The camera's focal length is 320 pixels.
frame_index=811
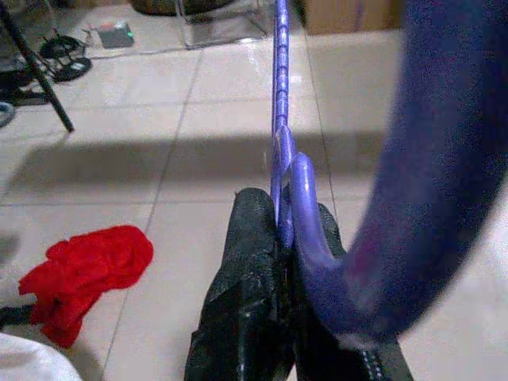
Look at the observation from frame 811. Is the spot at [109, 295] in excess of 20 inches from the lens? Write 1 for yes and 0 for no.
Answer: 1
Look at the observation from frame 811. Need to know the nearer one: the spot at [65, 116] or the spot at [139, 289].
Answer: the spot at [139, 289]
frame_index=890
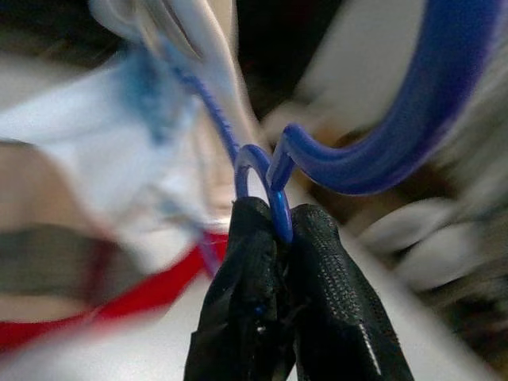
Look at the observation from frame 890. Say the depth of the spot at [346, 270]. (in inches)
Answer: approx. 2.6 inches
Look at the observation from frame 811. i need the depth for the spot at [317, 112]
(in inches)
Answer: approx. 48.6 inches
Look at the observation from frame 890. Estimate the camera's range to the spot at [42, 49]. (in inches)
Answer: approx. 36.3 inches
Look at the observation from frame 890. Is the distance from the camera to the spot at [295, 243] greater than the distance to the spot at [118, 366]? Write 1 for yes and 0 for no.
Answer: 0
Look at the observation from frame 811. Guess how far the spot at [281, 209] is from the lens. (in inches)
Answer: approx. 3.1 inches
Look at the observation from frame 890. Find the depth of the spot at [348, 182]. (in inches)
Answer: approx. 2.3 inches
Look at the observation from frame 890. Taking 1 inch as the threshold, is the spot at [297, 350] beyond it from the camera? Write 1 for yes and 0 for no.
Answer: 1
